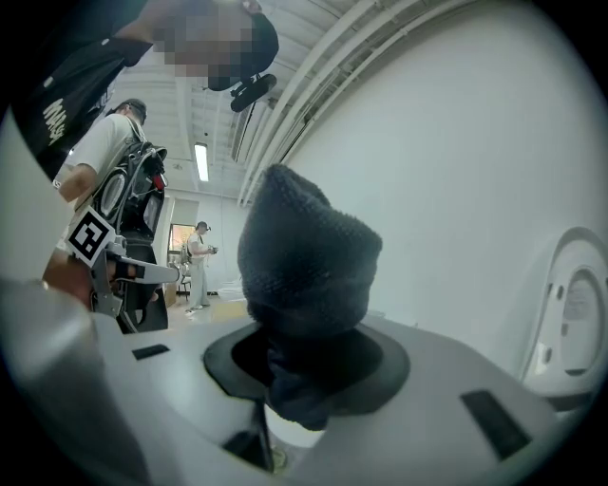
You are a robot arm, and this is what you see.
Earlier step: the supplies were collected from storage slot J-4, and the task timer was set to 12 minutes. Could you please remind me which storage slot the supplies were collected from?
Storage slot J-4

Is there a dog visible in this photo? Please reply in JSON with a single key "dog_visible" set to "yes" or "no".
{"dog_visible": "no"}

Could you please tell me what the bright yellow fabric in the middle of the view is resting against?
The fabric in the middle is actually dark, nearly black, rather than bright yellow, and it is up against the gripper.

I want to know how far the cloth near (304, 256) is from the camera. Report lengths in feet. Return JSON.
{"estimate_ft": 0.2}

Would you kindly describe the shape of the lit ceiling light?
The ceiling light is a long, narrow rectangle.

